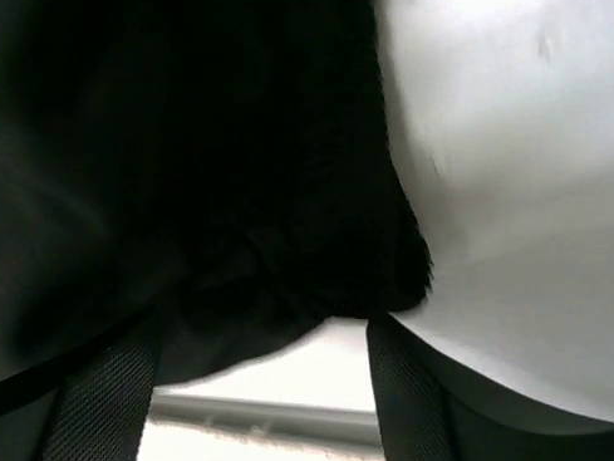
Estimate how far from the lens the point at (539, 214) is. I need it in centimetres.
11.0 cm or so.
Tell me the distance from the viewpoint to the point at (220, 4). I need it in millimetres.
The depth is 111 mm.
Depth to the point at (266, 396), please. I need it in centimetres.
23.2 cm from the camera.
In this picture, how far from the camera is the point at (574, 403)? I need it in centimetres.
Somewhere near 13.8 cm.
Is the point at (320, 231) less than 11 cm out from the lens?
Nope
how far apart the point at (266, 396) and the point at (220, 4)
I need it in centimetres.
About 17.8 cm apart.
